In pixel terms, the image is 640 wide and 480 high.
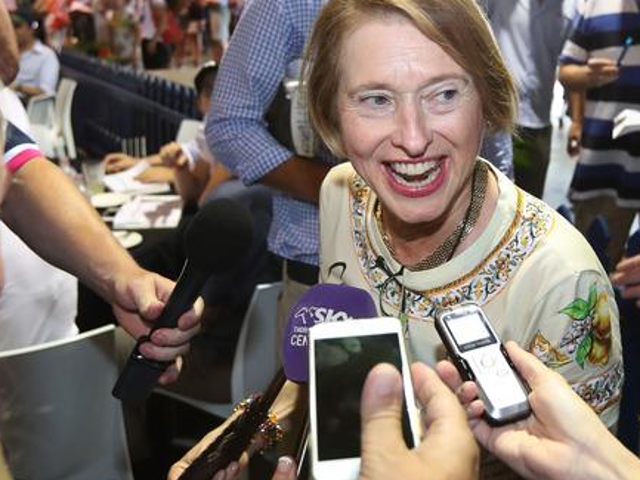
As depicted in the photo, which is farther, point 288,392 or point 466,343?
point 288,392

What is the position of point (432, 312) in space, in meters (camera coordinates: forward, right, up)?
(1.58, 0.21, -0.13)

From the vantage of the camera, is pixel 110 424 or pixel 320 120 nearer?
pixel 320 120

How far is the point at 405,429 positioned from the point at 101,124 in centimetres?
883

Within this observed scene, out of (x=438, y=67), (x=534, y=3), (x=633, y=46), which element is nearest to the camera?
(x=438, y=67)

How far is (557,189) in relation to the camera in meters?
7.49

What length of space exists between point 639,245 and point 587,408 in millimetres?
1738

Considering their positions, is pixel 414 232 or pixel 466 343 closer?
pixel 466 343

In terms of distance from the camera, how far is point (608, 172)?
4.13 meters

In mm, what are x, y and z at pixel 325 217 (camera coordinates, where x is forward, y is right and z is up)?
(1909, 13, 50)

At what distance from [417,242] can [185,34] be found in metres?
14.5

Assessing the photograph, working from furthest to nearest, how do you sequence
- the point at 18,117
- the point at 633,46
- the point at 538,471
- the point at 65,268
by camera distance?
the point at 633,46 > the point at 18,117 > the point at 65,268 > the point at 538,471

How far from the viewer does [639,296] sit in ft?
7.67

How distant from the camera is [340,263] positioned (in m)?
1.79

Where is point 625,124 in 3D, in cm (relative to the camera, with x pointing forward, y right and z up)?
(365, 131, 50)

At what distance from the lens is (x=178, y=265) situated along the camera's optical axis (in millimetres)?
3873

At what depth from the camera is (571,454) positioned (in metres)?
1.14

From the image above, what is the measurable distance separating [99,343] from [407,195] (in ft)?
4.76

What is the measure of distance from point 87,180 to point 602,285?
3977 millimetres

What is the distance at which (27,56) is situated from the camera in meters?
8.15

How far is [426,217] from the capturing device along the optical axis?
61.9 inches

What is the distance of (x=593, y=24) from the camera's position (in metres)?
4.12

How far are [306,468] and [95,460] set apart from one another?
1798 mm
